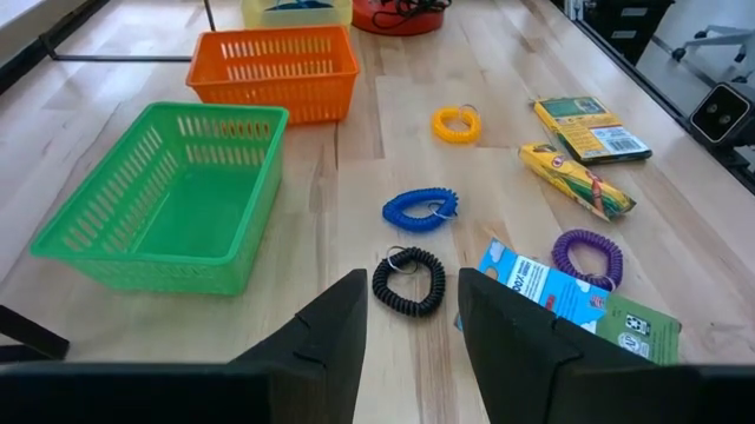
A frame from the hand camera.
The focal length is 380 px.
<question>Am I closer to the green tray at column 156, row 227 or to the purple coil?</question>
<answer>purple coil</answer>
